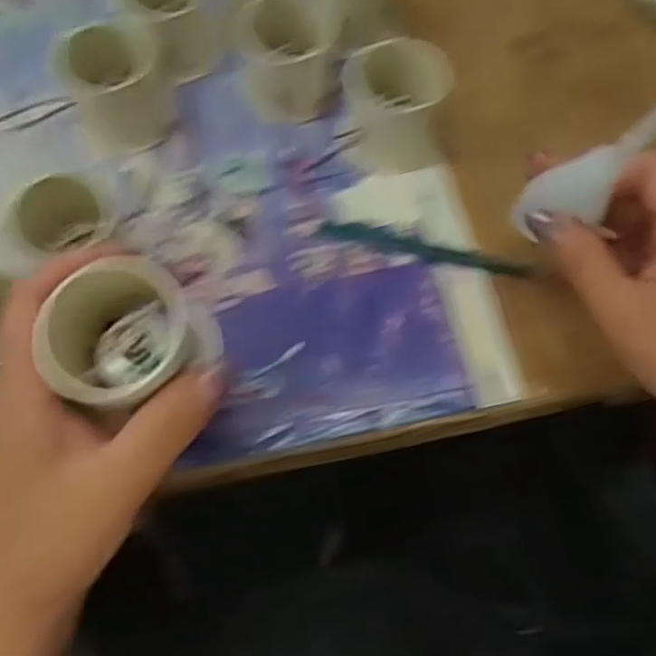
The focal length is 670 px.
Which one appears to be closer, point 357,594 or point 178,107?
point 357,594

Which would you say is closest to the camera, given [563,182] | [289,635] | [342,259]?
[563,182]

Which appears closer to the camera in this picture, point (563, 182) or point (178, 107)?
point (563, 182)

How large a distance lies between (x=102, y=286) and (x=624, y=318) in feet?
0.71

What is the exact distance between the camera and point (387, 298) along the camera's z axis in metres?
0.36

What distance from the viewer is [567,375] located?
34.2 cm

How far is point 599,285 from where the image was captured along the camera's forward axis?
277 mm

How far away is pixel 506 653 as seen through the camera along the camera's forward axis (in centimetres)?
33.7

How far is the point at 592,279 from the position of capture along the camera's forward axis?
278mm

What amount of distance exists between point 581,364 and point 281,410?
0.16 metres

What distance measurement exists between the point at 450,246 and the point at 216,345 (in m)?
0.14

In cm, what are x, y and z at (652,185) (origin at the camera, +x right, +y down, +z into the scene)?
(13.3, -5.8, 26.9)

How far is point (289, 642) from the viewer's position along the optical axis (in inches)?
12.91

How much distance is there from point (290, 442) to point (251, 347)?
5.3 cm

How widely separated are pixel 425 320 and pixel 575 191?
0.352 feet

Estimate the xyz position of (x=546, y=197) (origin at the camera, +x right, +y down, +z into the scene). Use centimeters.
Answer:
(9.4, -5.6, 28.5)

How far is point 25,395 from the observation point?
0.24 m

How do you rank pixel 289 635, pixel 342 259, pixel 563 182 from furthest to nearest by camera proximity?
pixel 342 259, pixel 289 635, pixel 563 182

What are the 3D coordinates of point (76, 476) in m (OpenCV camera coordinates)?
(-0.089, 0.052, 0.237)

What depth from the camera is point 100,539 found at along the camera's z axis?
0.788ft

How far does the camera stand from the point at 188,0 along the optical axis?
0.38 metres

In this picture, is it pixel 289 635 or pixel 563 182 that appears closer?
pixel 563 182

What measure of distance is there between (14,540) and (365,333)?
0.19 metres
